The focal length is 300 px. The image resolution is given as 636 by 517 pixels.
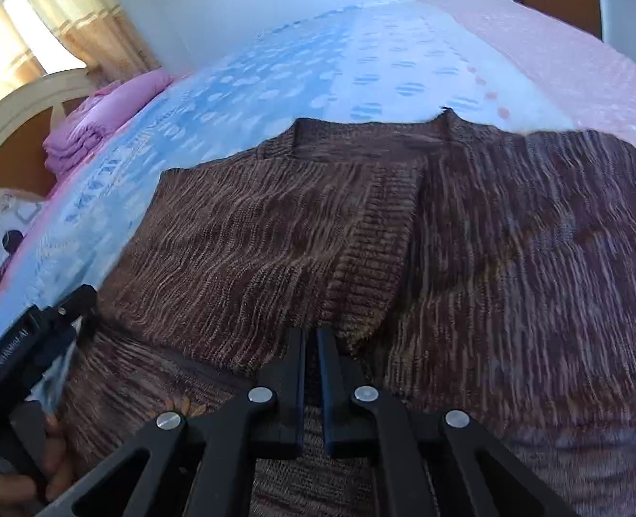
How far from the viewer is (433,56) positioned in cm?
27.6

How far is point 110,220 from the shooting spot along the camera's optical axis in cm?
31.4

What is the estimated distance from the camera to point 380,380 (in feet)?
0.33

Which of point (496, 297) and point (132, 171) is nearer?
point (496, 297)

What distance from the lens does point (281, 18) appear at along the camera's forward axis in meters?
1.54

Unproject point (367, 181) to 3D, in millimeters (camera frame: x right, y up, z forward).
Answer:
(27, 42, 155)

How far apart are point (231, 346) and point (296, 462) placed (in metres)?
0.06

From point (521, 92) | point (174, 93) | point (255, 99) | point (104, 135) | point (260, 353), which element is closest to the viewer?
point (260, 353)

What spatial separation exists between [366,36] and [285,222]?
1.545 ft

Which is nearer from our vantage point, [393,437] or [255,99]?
[393,437]

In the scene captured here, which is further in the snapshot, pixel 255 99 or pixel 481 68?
pixel 255 99

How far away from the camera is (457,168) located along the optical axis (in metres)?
0.14

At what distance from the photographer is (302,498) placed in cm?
8.3

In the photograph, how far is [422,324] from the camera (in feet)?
0.34

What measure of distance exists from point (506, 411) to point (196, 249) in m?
0.18

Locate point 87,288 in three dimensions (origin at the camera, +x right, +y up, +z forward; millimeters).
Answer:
(-170, -22, 169)

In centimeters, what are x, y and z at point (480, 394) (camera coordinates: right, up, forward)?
(5.7, -4.7, 8.4)

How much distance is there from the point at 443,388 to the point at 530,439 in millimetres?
41

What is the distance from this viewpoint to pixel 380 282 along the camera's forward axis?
118 millimetres

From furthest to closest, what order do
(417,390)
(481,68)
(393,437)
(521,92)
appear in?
(481,68) → (521,92) → (417,390) → (393,437)

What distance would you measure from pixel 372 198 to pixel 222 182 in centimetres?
13.0

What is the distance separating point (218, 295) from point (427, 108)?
0.703ft

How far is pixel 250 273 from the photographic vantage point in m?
0.14
